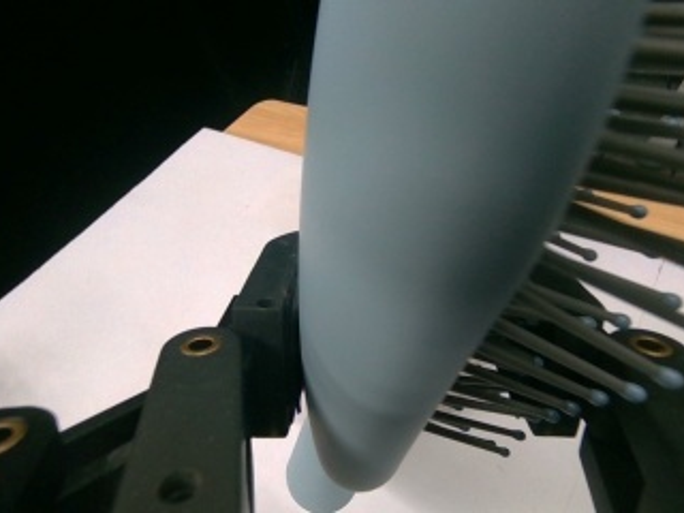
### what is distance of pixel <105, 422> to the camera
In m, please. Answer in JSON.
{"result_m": 0.068}

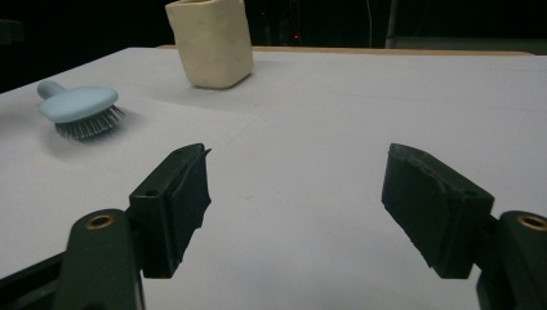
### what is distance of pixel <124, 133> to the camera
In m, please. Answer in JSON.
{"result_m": 0.311}

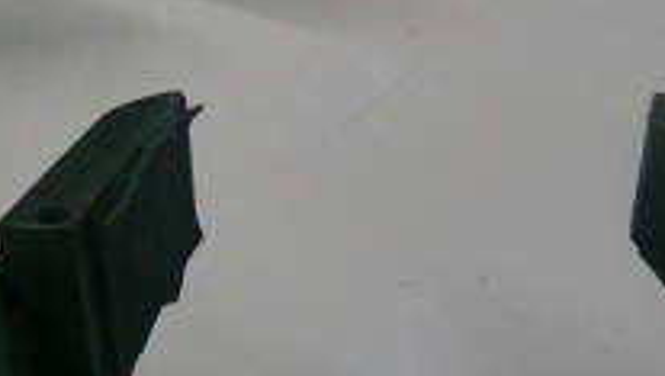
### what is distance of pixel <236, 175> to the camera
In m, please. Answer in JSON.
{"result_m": 0.240}

